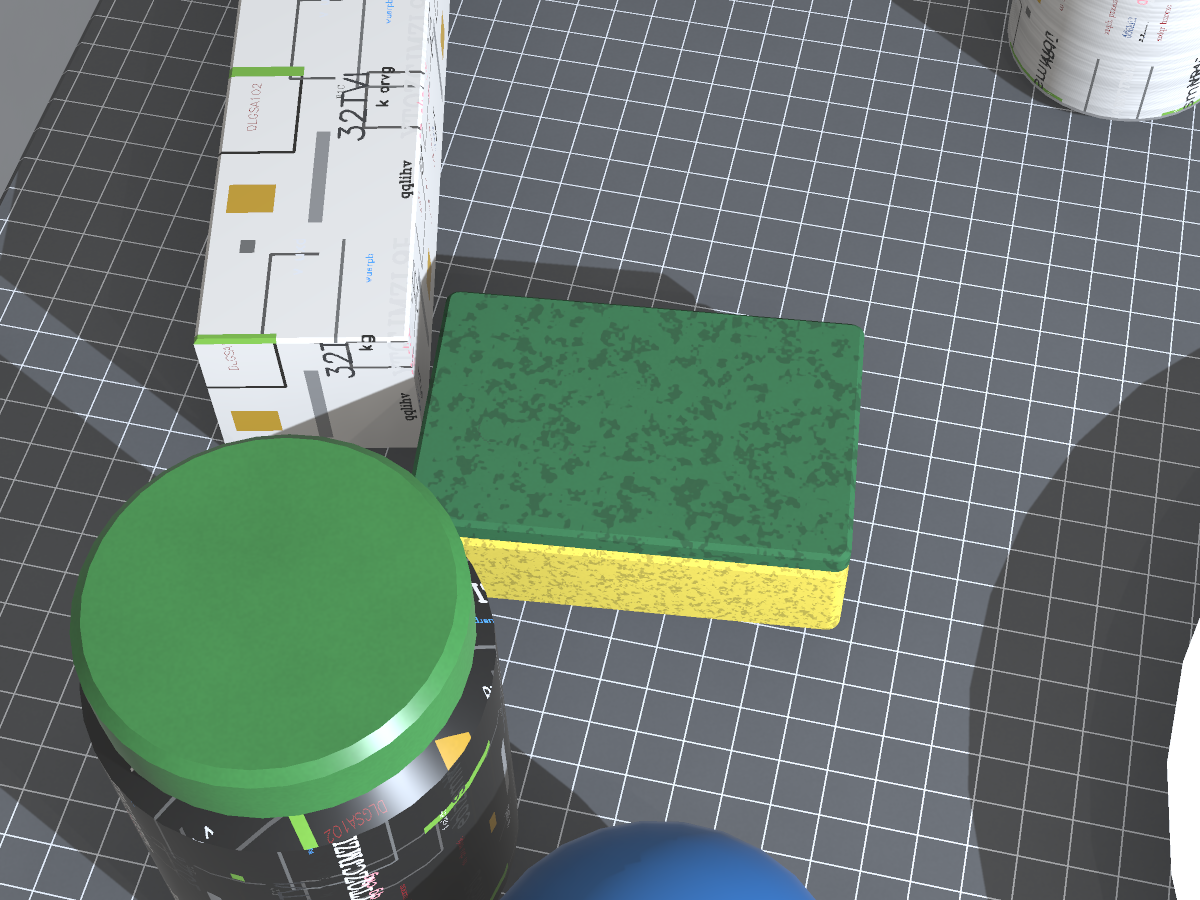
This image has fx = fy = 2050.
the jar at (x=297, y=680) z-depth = 303 millimeters.
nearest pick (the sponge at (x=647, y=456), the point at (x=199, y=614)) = The point at (x=199, y=614).
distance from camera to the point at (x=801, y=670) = 410 millimeters.
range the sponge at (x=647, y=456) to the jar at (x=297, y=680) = 117 millimeters.
